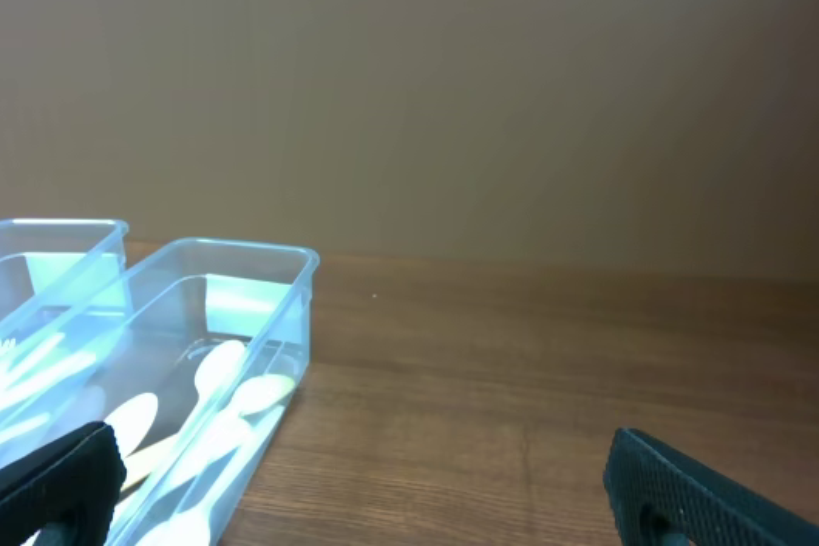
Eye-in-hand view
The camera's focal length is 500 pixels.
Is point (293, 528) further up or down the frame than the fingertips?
down
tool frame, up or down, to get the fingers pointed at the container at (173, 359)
down
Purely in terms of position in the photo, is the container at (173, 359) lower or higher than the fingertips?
higher
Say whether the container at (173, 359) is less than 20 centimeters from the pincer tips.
no
